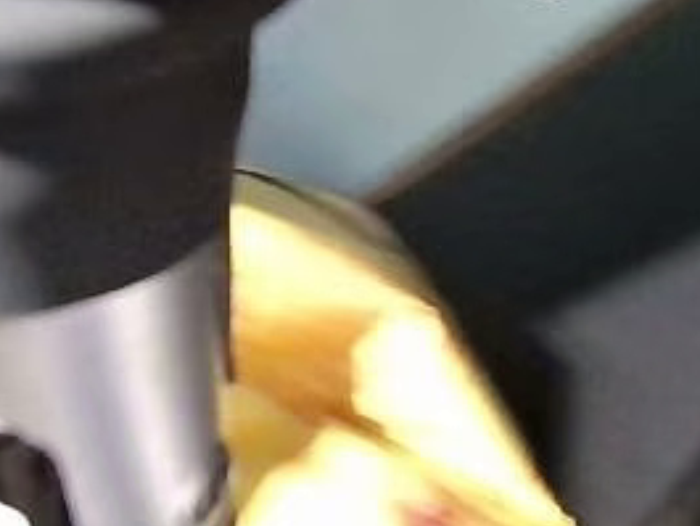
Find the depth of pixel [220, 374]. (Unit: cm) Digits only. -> 9.8
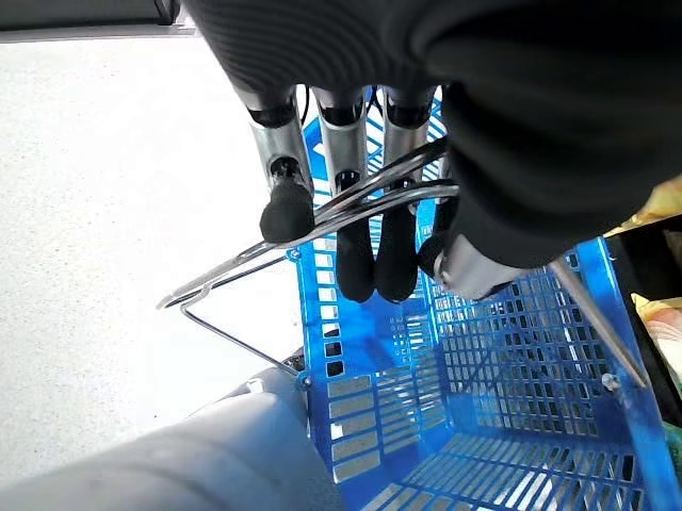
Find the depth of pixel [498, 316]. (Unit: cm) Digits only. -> 42.6
